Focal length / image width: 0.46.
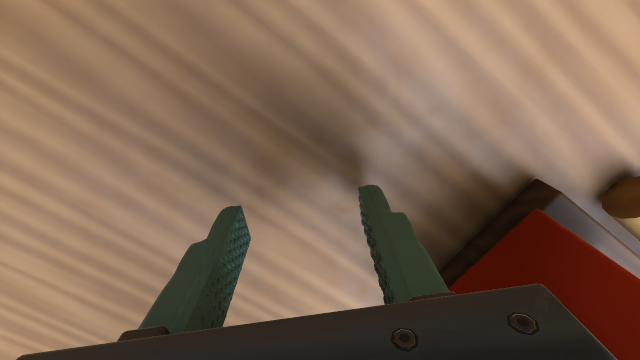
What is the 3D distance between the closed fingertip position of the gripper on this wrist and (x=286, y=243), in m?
0.039

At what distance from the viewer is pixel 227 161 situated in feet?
0.532

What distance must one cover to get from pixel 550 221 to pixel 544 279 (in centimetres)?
2.8

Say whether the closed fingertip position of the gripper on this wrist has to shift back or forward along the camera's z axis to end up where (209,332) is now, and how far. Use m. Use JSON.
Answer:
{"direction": "back", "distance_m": 0.089}

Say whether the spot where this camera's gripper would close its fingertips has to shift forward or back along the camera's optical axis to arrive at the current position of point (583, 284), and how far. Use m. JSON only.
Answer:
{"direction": "back", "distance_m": 0.035}

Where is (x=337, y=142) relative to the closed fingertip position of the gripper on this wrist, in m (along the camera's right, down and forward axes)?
(0.018, -0.036, 0.008)

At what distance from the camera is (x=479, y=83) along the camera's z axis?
15.0 cm

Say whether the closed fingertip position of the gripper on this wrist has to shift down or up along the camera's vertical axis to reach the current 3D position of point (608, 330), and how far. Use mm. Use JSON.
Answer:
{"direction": "down", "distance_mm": 34}

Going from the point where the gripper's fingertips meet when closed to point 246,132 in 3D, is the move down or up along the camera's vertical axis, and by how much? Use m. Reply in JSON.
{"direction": "up", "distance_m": 0.041}

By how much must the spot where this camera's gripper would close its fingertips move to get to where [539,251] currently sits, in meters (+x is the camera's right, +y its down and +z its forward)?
(0.107, 0.016, -0.013)

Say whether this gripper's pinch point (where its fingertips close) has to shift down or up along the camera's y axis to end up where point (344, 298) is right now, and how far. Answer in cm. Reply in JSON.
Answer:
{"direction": "down", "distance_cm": 6.1}

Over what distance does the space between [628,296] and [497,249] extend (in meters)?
0.056

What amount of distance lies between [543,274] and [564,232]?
2.1 centimetres

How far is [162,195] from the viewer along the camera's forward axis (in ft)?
0.554

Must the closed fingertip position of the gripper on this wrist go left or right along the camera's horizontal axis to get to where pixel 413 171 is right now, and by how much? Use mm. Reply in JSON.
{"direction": "right", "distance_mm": 59}

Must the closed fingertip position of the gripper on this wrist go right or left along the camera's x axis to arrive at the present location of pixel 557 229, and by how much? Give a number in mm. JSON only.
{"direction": "right", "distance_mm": 115}

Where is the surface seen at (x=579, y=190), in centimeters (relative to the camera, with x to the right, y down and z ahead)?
(14.6, 0.6, 17.3)

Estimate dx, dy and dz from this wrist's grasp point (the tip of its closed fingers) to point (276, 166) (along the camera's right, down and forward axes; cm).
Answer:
(-1.5, -2.4, 1.2)

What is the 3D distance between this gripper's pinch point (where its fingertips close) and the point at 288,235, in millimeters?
35

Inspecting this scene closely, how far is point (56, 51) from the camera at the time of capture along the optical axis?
14.0 cm
